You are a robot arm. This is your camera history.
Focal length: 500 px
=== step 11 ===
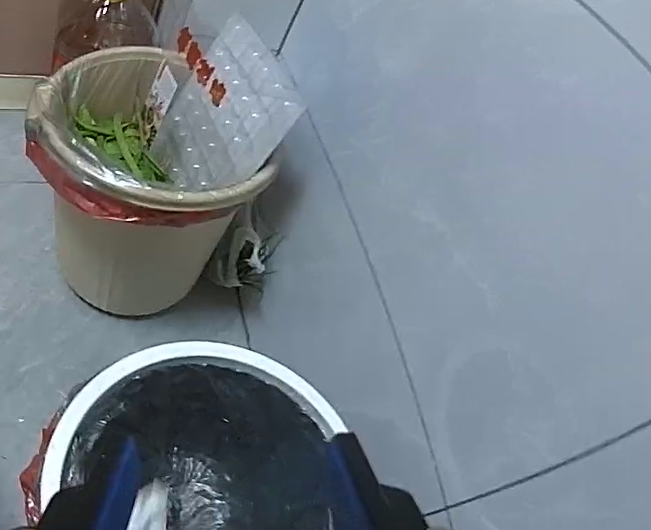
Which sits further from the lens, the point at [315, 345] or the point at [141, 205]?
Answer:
the point at [315, 345]
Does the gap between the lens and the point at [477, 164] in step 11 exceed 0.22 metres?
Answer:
yes
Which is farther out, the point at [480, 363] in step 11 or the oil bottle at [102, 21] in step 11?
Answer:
the oil bottle at [102, 21] in step 11
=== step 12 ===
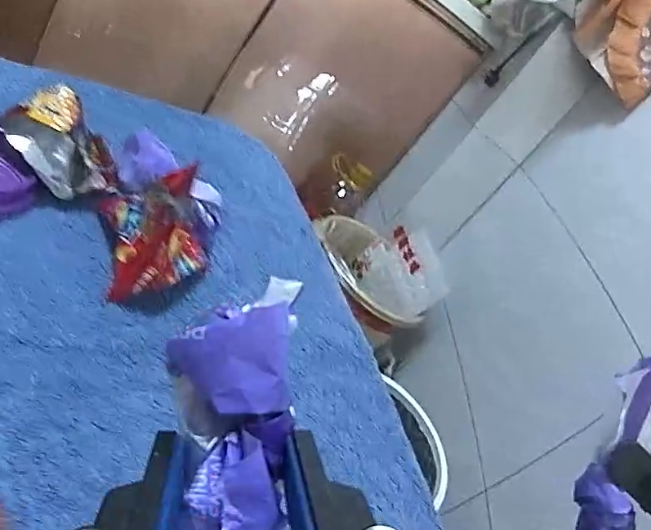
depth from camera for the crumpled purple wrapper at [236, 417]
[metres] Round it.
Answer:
0.11 metres
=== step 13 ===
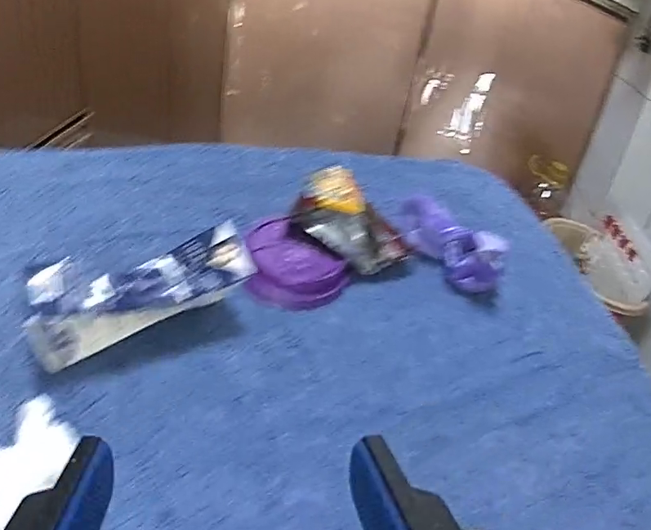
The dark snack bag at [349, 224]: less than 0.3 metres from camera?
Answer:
no
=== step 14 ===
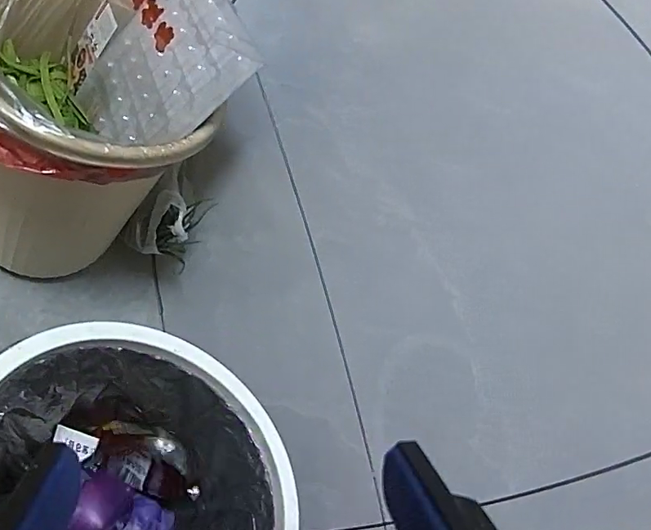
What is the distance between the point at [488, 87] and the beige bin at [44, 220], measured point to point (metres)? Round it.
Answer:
0.42 metres
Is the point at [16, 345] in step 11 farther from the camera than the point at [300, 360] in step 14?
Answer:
yes
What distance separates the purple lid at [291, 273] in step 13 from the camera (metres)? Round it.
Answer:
0.33 metres
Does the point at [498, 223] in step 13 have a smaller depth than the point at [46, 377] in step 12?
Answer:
no
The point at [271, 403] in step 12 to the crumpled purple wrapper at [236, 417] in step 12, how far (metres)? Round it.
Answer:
0.01 metres
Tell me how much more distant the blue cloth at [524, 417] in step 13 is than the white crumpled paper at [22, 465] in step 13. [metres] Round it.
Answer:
0.12 metres
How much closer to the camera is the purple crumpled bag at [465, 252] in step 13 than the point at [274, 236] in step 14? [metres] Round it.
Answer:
0.08 metres
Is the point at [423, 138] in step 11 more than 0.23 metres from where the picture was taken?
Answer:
yes
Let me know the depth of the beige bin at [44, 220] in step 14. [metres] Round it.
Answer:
0.45 metres
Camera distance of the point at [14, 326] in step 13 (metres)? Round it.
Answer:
0.27 metres
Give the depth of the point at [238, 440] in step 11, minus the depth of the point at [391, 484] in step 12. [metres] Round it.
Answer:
0.14 metres
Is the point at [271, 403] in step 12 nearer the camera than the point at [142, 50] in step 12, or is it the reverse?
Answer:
the point at [271, 403] in step 12
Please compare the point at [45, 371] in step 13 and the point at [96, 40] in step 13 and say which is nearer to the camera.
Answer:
the point at [45, 371] in step 13
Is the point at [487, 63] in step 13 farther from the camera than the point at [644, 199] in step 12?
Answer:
yes
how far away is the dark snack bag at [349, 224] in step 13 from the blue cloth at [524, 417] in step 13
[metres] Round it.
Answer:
0.18 metres
